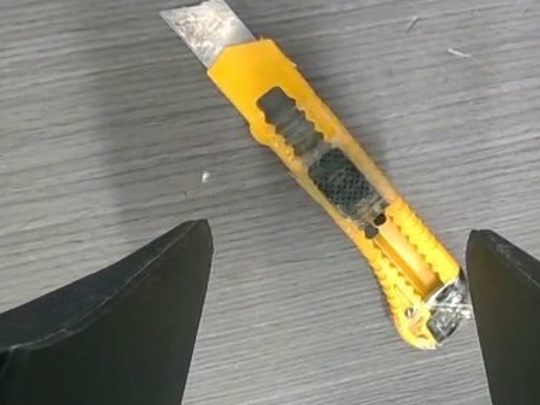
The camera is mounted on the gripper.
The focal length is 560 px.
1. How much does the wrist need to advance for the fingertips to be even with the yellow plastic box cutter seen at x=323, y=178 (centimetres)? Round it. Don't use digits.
three centimetres
